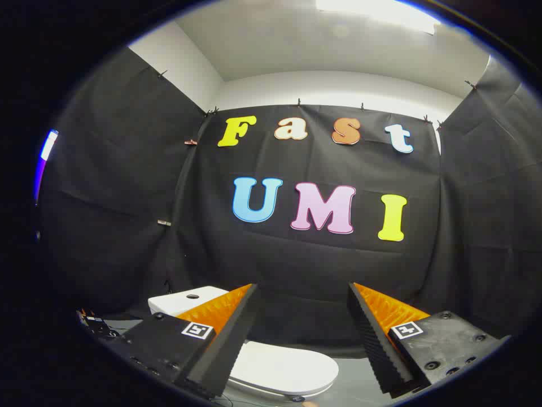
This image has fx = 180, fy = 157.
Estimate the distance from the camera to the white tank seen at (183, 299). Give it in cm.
55.0 cm

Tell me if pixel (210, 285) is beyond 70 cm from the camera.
Yes

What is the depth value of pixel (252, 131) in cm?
130.8 cm

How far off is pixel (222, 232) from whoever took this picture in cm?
115.2 cm

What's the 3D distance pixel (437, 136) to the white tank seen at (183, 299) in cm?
185.7 cm

